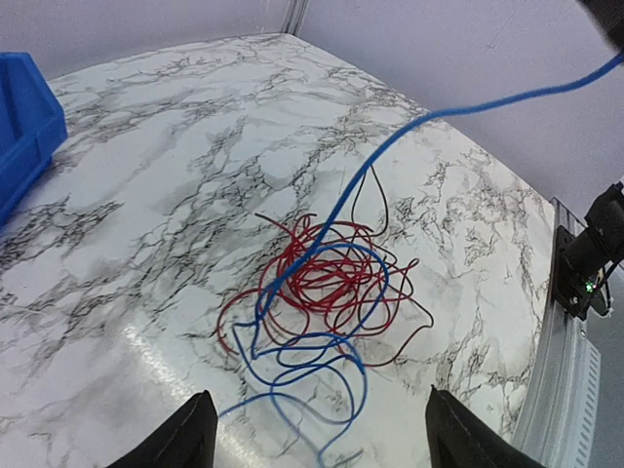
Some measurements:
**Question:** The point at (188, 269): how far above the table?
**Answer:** 0 mm

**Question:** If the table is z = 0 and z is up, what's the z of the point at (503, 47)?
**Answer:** 183 mm

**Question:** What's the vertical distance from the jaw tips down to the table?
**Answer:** 111 mm

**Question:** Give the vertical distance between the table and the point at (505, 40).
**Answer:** 198 mm

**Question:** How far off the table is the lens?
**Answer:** 212 mm

